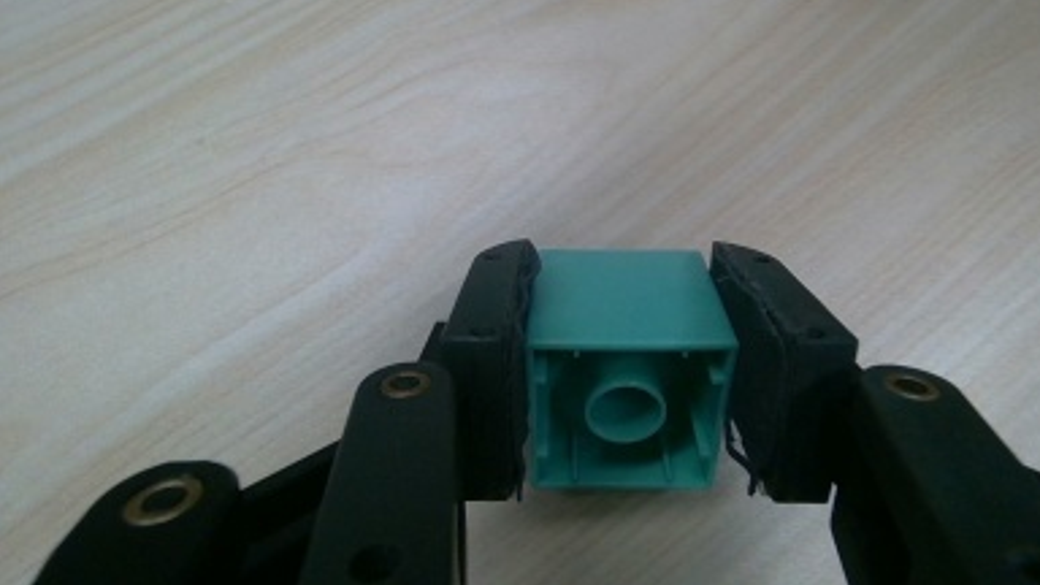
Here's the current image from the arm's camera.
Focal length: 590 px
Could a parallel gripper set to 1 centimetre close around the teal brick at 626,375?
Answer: No
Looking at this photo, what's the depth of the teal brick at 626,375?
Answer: 7.9 centimetres
